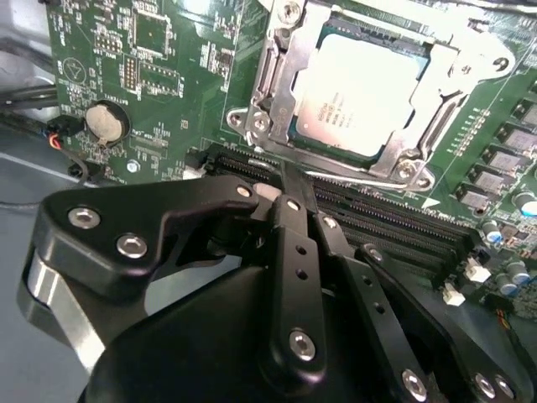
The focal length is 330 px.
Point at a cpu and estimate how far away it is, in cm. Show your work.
Location: (357, 88)
Endpoints: (300, 74), (410, 116)
Size in the image = √((410 − 300)² + (116 − 74)²) = 118 px
True size ≈ 4.9 cm
Depth = focal length × true size / size in the image = 330 × 4.9 / 118 = 13.7 cm
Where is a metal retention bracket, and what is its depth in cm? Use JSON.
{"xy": [436, 135], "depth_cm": 14.2}
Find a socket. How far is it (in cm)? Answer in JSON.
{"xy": [252, 117], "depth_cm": 15.3}
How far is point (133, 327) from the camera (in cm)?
6.1
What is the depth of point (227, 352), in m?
0.064
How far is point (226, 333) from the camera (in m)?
0.068
